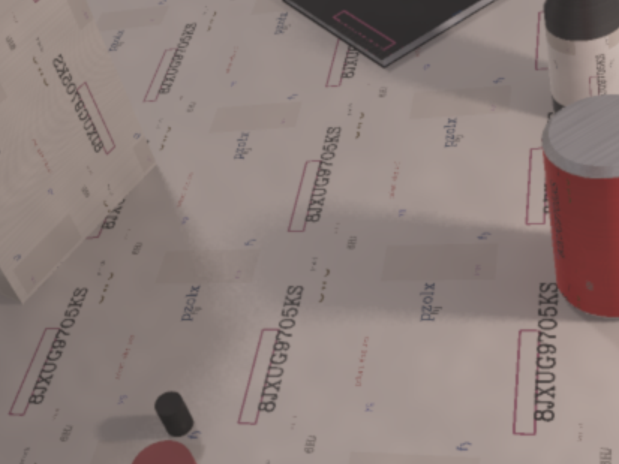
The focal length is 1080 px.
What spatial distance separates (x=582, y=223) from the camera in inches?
23.69

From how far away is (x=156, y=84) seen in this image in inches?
36.92

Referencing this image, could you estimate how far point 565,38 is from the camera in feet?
2.390

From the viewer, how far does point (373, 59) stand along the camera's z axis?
888 millimetres

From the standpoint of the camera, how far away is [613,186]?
575mm

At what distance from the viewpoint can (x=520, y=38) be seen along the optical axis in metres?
0.864

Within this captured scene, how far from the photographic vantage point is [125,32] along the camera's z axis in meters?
1.012

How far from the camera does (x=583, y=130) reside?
59.3cm

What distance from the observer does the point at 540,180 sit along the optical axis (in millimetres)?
748
